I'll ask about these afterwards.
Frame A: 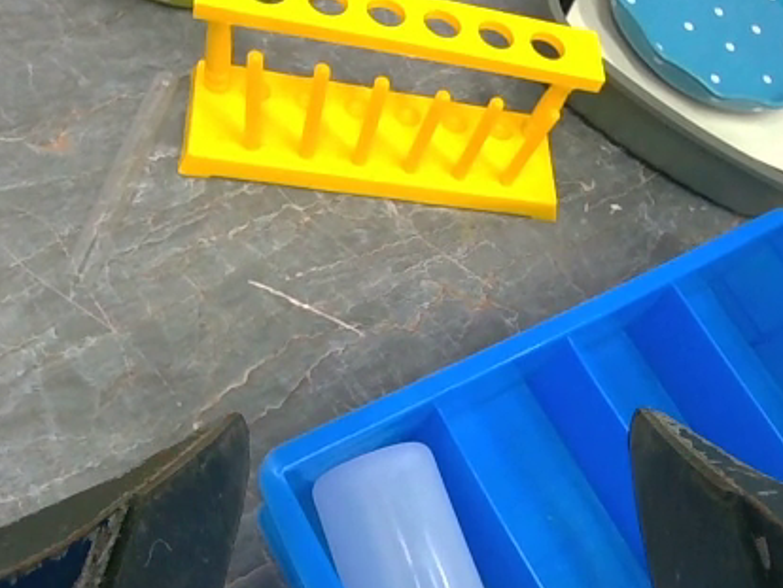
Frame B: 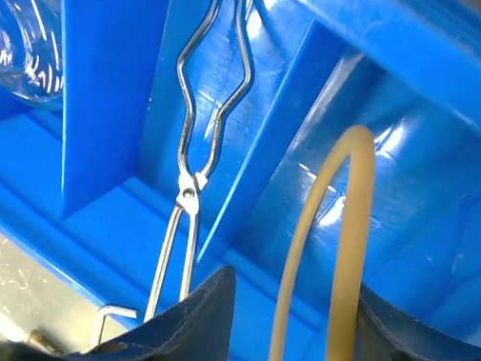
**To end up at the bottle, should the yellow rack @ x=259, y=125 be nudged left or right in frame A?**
right

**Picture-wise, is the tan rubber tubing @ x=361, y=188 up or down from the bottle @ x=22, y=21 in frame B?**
down

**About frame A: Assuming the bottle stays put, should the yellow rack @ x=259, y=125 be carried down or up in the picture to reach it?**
down

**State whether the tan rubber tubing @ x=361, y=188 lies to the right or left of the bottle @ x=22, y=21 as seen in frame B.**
right

